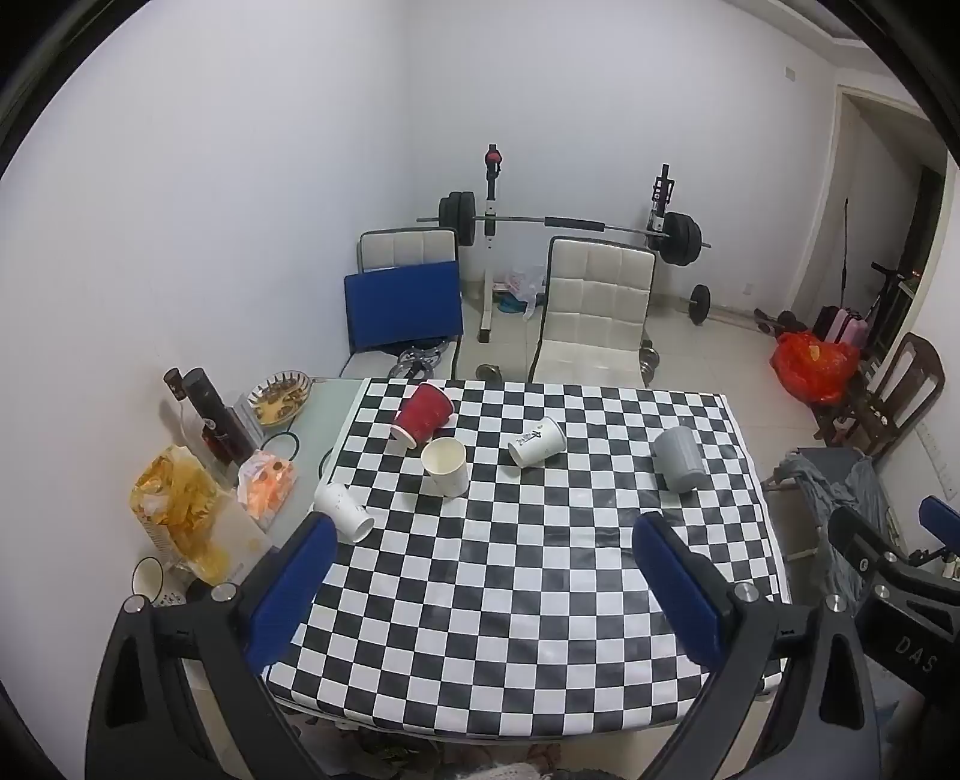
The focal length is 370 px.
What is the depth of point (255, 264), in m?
0.821
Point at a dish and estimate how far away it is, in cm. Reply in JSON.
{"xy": [279, 396], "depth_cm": 87.1}
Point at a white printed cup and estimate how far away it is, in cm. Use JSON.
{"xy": [536, 442], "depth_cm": 69.5}
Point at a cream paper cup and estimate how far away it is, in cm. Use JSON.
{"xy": [445, 467], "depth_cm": 66.4}
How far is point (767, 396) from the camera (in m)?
2.194
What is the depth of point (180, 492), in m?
0.399
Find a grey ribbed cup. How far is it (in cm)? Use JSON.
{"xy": [681, 461], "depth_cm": 64.2}
